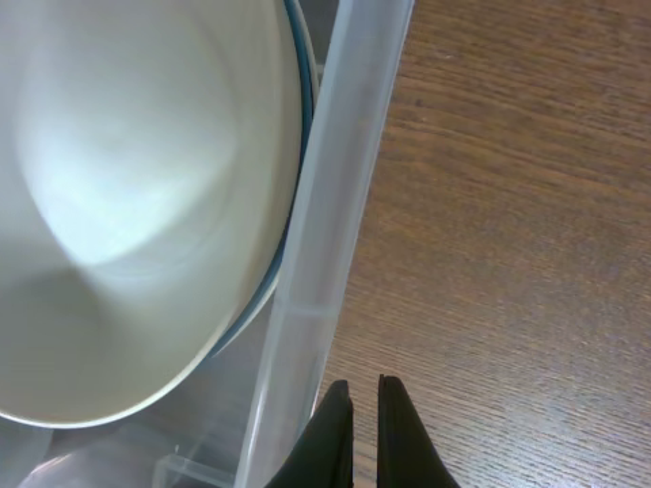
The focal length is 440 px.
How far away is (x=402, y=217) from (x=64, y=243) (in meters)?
0.15

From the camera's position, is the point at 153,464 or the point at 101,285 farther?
the point at 153,464

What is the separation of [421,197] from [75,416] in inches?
6.24

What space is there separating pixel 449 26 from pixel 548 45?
0.140 feet

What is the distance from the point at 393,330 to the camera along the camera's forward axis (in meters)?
0.21

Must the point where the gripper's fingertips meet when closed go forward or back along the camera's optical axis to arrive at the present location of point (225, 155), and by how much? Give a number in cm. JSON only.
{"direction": "forward", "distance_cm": 7.8}

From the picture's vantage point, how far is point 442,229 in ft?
0.65

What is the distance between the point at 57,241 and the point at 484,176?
0.628ft

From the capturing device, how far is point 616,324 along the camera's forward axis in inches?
7.25

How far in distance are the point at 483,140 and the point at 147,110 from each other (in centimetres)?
14.2

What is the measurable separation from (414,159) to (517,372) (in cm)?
10.8

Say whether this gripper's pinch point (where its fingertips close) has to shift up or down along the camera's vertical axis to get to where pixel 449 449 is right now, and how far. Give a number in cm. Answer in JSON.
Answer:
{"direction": "down", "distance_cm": 6.4}

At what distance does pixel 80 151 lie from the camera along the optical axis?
19.3cm

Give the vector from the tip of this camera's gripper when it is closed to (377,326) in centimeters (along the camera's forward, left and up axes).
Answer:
(11.3, -1.9, -0.4)

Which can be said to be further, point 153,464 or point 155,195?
point 153,464

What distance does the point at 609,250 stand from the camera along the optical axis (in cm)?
18.2

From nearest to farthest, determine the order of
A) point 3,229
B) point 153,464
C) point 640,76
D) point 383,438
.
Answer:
point 383,438 → point 640,76 → point 3,229 → point 153,464

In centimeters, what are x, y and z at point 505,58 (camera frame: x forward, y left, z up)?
(18.3, -7.7, 8.0)

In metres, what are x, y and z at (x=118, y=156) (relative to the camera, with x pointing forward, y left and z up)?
(0.189, 0.086, 0.037)

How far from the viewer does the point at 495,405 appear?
7.85 inches

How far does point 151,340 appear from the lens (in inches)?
7.02

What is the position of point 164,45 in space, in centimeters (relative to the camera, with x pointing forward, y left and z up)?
(17.9, 6.4, 7.9)

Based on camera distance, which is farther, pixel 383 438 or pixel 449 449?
pixel 449 449

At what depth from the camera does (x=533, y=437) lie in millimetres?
197

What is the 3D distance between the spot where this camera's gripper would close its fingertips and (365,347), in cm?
11.7

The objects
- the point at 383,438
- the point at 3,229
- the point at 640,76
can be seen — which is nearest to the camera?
the point at 383,438

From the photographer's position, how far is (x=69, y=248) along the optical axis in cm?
20.1
